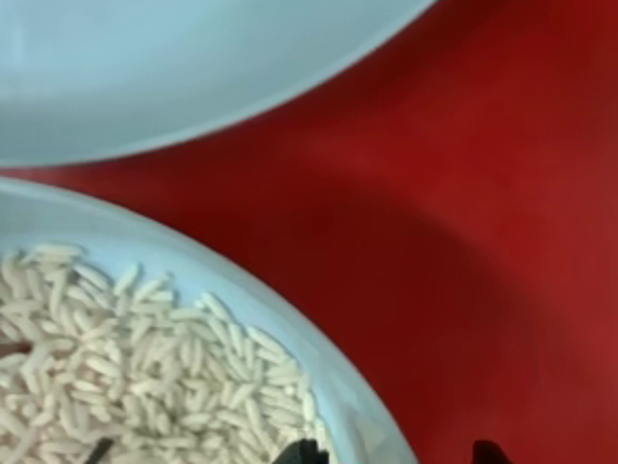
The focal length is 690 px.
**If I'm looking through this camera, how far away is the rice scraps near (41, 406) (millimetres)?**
The rice scraps near (41, 406) sits about 116 mm away.

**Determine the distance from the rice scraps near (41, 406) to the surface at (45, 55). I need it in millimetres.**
That's roughly 57 mm.

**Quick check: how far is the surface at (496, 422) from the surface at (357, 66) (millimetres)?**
Estimated: 73 mm.

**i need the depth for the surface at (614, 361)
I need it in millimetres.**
I'd estimate 129 mm.

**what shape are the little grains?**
they're small, slim and elongated with rounded ends.

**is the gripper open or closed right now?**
it looks open, since there's a gap between the dark tips at the bottom edge.

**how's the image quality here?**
a bit soft and blurry

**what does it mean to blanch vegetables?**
boil briefly, then cool in ice water

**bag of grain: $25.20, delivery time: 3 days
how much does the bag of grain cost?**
the bag of grain costs $25.20.

